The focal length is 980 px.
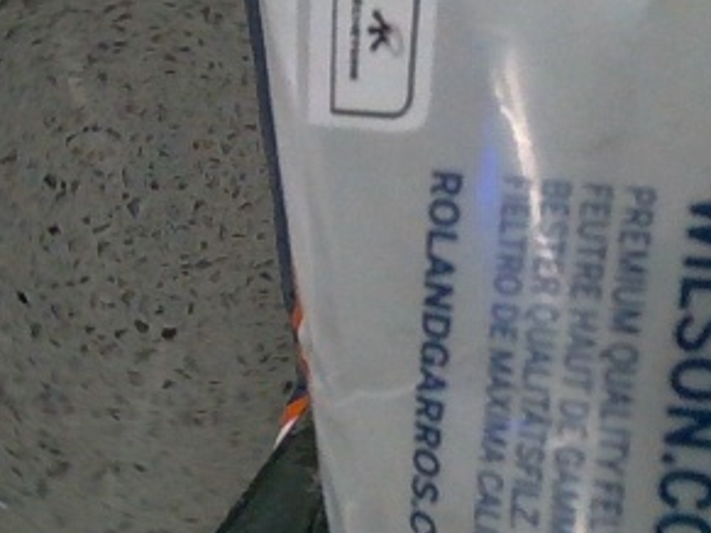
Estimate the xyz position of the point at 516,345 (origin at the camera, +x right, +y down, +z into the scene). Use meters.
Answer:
(0.010, 0.005, 0.060)

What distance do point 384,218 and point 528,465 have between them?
0.018 meters

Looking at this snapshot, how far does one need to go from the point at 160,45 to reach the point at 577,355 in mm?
148

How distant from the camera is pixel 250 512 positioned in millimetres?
80

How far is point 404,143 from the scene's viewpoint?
0.206 feet

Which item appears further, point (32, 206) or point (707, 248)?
point (32, 206)

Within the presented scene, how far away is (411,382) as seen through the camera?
6.5 cm

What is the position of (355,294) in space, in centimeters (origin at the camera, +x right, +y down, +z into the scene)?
(0.0, 0.2, 6.7)

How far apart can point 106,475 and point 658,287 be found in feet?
0.477

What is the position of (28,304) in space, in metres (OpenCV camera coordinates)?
(-0.060, 0.007, 0.179)

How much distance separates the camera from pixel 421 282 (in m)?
0.063

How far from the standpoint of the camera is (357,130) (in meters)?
0.065

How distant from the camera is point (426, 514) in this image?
0.066 m

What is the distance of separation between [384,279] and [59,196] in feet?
0.427

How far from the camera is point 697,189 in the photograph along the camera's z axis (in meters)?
0.055

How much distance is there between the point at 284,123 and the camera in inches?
2.75

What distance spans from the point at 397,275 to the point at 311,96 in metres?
0.014

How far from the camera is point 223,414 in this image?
18.9cm
